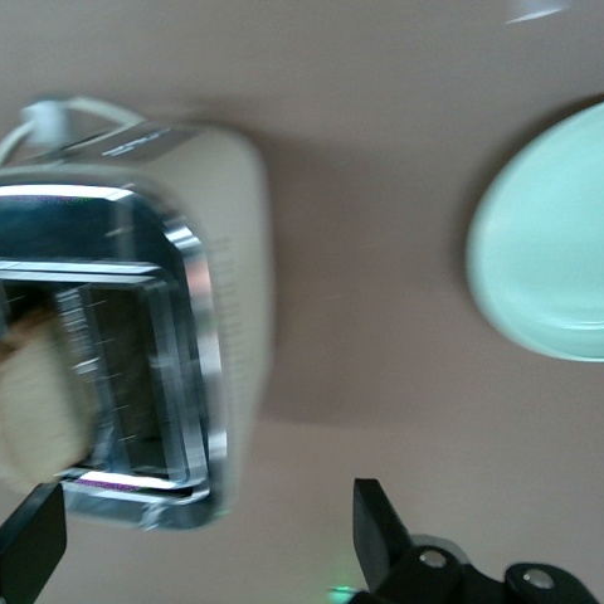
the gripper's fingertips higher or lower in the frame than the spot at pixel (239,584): higher
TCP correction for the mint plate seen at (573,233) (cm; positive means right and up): (25.2, 9.9)
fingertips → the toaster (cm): 13.9
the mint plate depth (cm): 35.4
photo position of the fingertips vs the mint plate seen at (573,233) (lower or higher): lower
